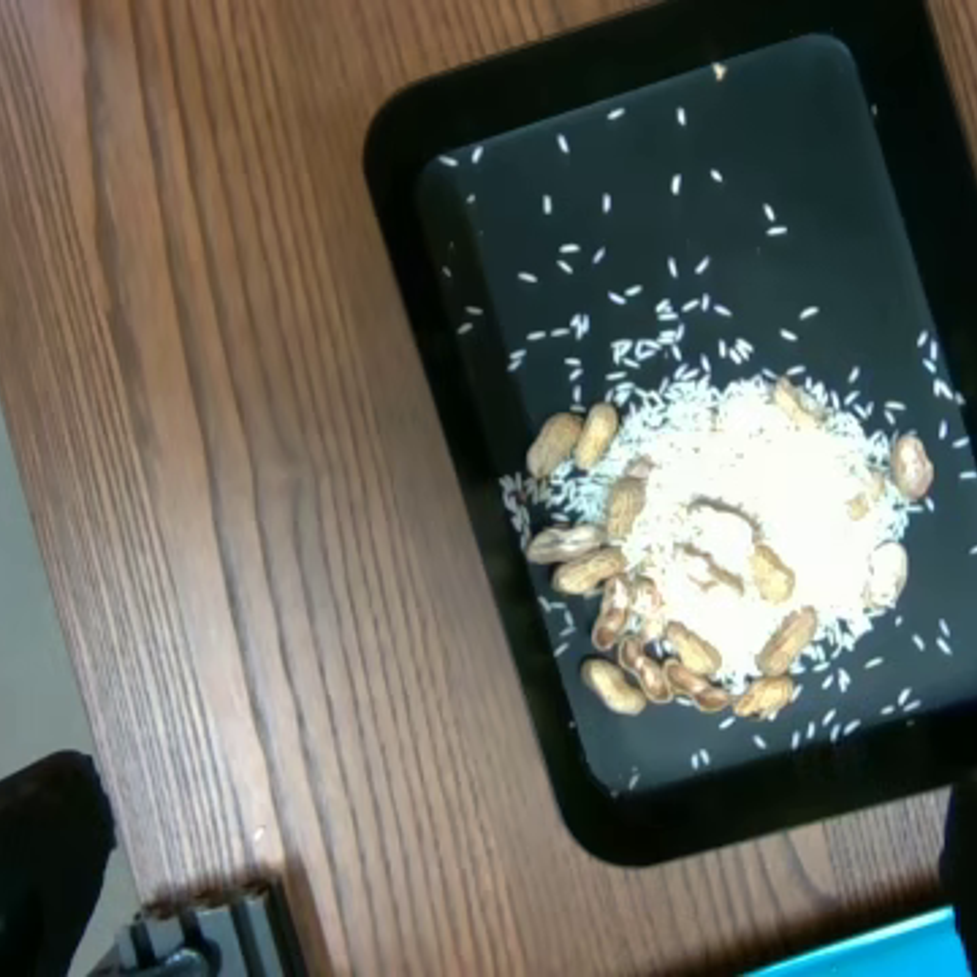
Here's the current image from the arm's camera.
left/right + up/down from the gripper axis to the black tray located at (x=831, y=109)
Answer in metres.
Answer: 0.109 m to the right, then 0.056 m up
How far should I advance the hand so its fingertips are level with the black tray located at (x=831, y=109) (metres)?
Answer: 0.274 m
